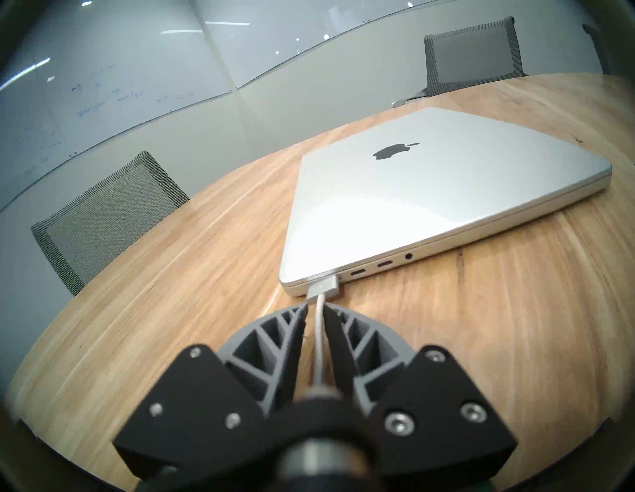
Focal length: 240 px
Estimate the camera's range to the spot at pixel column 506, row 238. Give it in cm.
11.7 centimeters
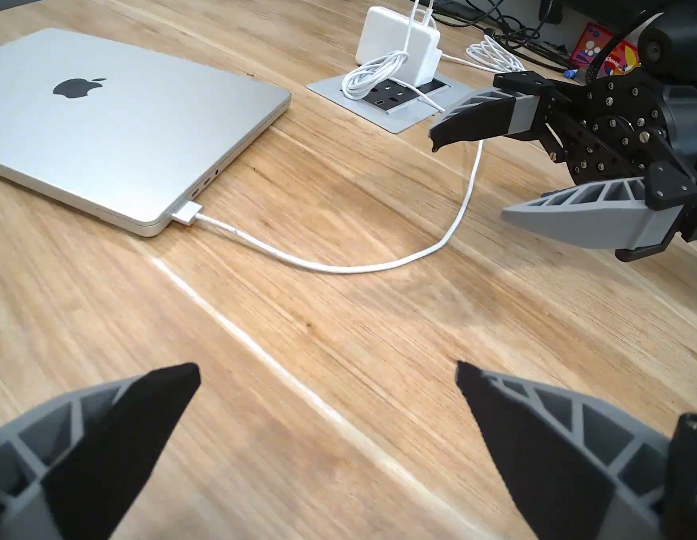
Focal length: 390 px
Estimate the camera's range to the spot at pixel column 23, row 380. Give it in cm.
14.8 centimeters
